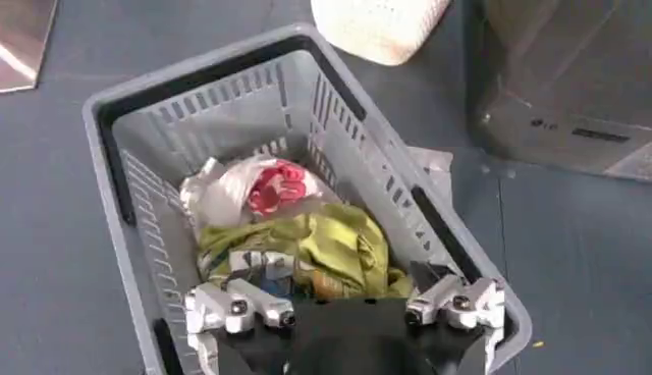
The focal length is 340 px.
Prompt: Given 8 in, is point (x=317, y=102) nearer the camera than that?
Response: no

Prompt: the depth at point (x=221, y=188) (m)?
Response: 0.463 m

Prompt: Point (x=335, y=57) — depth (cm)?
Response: 40.7 cm

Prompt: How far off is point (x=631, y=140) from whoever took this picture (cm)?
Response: 51.8 cm

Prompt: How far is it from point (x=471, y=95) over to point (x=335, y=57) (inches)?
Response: 16.0 in

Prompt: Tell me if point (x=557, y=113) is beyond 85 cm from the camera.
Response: no

